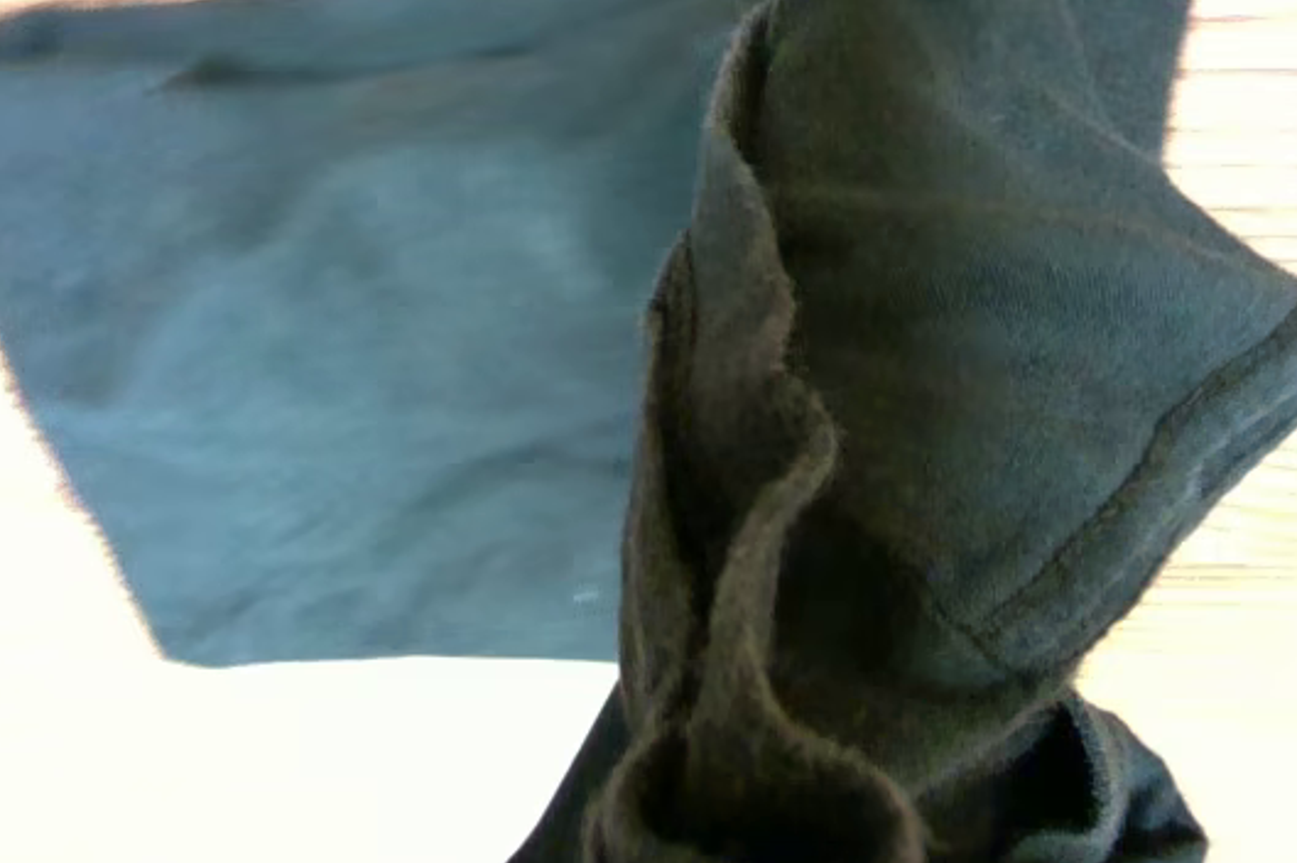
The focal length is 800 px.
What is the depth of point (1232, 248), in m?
0.167
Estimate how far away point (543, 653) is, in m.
0.246
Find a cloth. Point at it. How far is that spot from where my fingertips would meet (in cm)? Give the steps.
Where the fingertips would meet: pixel (682, 722), depth ≈ 9.5 cm
Cloth: pixel (329, 202), depth ≈ 18.7 cm
Forward = object depth − fingertip depth = 18.7 − 9.5 = 9.2 cm
Right of the fingertips ≈ -8.4 cm
Down from the fingertips ≈ -8.9 cm
Distance = √(forward² + right² + down²) = √(9.2² + (-8.4)² + (-8.9)²) = 15.3 cm
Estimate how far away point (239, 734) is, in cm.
27.7
